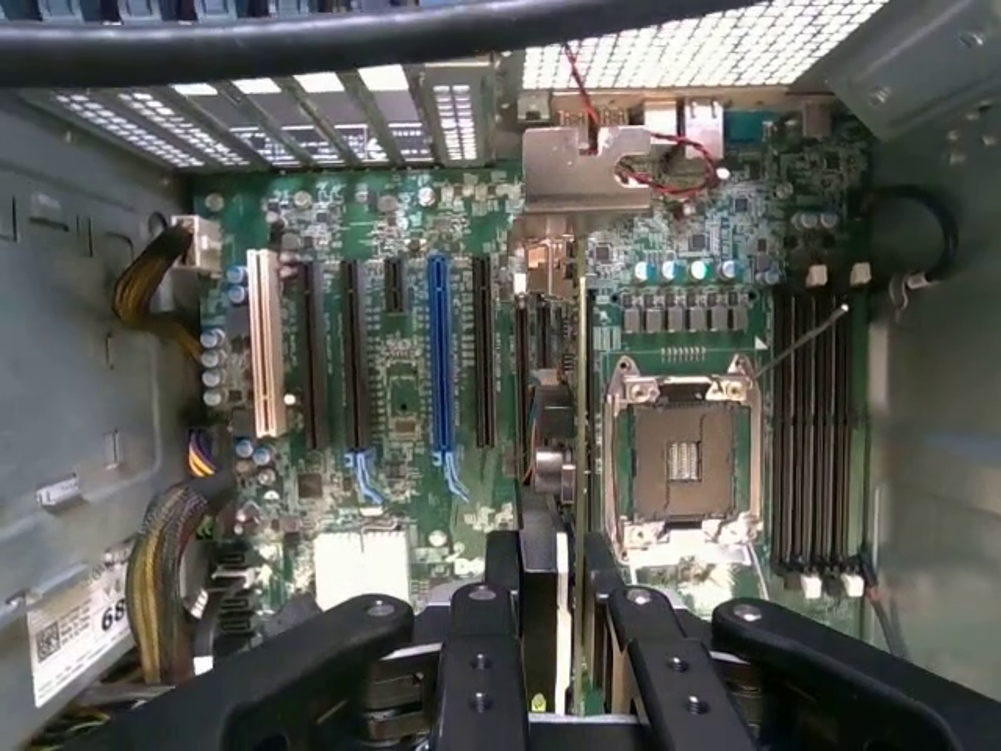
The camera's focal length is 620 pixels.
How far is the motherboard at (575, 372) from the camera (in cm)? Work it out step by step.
True span ≈ 31.8 cm
Edge pixels: (202, 372), (864, 372)
Span in pixels = 864 - 202 = 662 px
Depth = focal length · true span / span in pixels = 620 · 31.8 / 662 = 29.8 cm
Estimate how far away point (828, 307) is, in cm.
29.1
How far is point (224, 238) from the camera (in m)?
0.291
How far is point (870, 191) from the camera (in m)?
0.286
